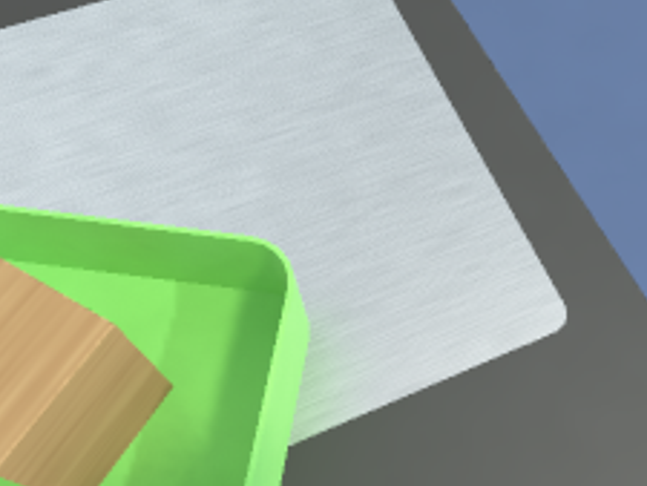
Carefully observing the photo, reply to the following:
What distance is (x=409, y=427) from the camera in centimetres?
31.2

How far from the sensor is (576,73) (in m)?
1.524

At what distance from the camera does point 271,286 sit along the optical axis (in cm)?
33.8

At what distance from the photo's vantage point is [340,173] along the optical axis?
0.376 m

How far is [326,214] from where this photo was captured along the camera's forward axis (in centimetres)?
36.6

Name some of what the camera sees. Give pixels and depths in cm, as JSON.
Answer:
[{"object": "block", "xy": [27, 383], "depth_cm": 25.8}]
